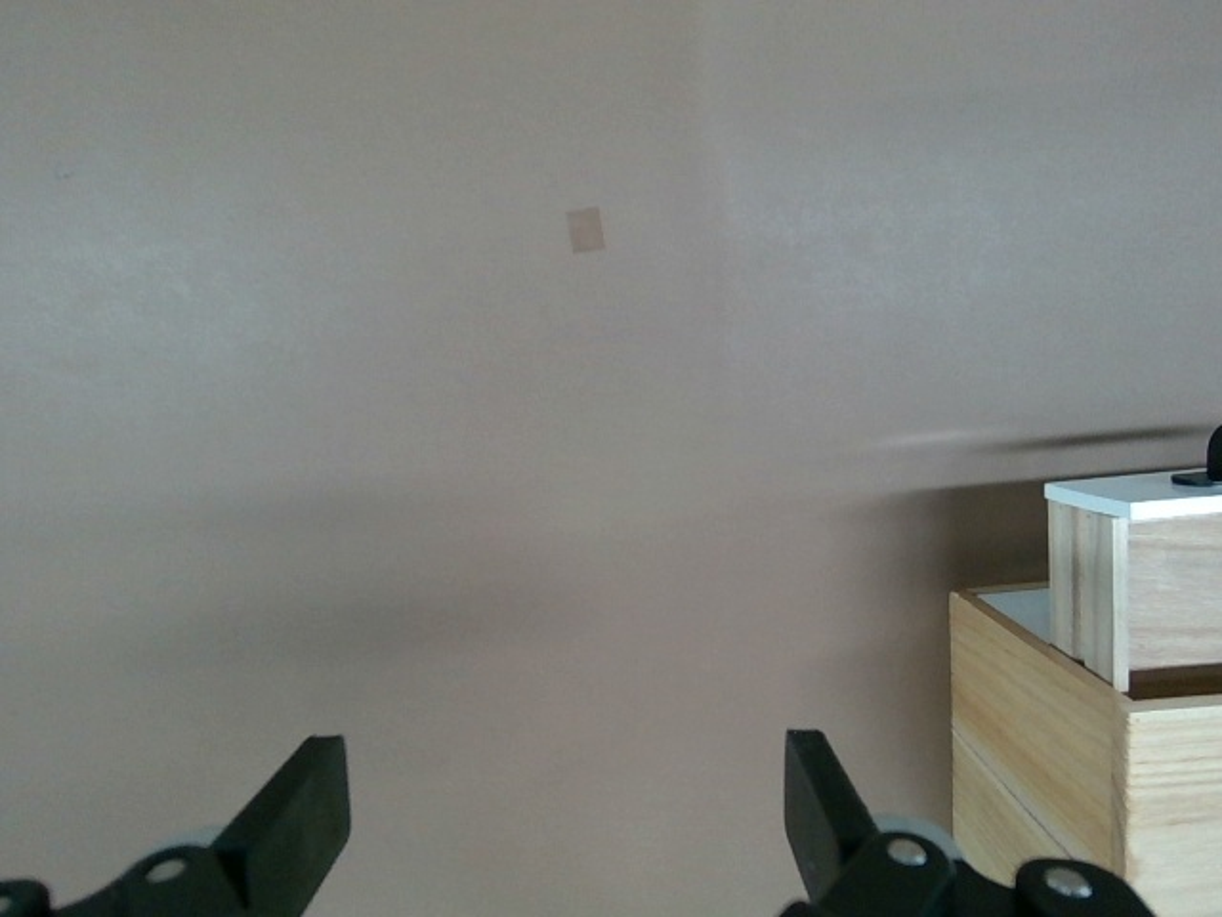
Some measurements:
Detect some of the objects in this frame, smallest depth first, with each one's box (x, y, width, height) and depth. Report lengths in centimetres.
- light wooden box: [951, 588, 271, 329]; 43.8 cm
- light wooden box: [1044, 472, 178, 220]; 46.1 cm
- small beige square sticker: [567, 206, 38, 48]; 52.7 cm

